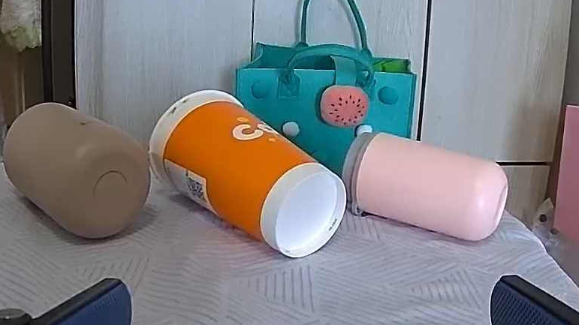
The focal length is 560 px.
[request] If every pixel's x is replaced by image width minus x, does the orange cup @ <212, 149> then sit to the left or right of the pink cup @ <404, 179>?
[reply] Right.
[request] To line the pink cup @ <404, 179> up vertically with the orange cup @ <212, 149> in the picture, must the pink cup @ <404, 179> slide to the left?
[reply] Yes.
